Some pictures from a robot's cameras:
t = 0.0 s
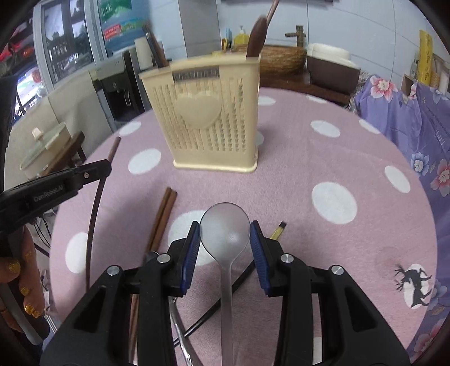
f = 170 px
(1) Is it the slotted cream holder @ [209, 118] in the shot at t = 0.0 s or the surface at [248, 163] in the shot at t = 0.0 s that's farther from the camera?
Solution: The surface at [248, 163] in the shot at t = 0.0 s
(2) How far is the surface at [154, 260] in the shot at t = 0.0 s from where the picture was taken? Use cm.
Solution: Approximately 7.7 centimeters
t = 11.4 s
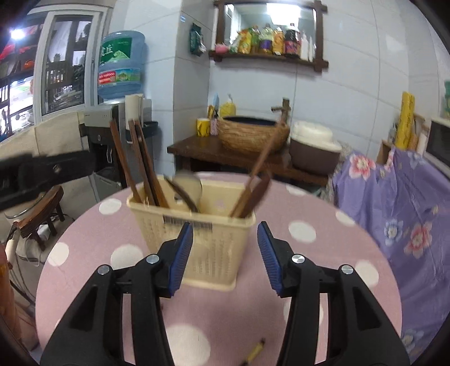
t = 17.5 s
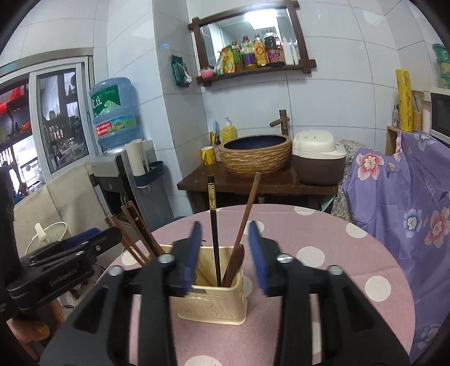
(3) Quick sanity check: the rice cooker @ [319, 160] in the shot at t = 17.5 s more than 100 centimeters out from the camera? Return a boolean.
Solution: False
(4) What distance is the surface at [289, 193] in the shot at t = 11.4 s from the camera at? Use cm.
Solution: Approximately 51.5 centimeters
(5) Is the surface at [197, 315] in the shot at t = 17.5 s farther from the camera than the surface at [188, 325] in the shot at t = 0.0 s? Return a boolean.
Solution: True
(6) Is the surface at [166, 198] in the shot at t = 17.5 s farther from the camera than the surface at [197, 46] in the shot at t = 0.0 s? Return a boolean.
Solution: True
